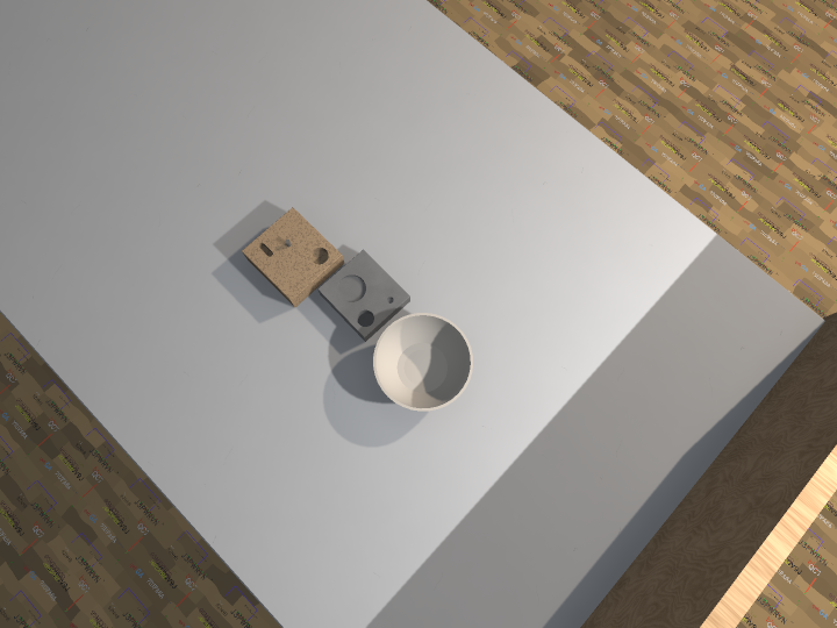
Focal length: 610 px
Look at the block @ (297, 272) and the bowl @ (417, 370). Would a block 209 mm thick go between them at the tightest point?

No.

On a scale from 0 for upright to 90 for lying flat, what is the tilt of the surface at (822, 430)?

About 0°.

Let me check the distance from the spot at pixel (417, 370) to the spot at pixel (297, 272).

About 184 mm.

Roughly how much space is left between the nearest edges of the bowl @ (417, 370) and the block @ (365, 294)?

About 19 mm.

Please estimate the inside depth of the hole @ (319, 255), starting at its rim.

About 9 mm.

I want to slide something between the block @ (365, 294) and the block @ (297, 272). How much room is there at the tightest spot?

About 8 mm.

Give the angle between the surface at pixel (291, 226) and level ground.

About 0°.

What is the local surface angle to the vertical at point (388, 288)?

About 90°.

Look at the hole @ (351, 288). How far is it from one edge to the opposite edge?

About 35 mm.

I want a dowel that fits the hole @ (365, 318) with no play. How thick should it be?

About 21 mm.

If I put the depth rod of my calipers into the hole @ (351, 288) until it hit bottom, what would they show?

About 4 mm.

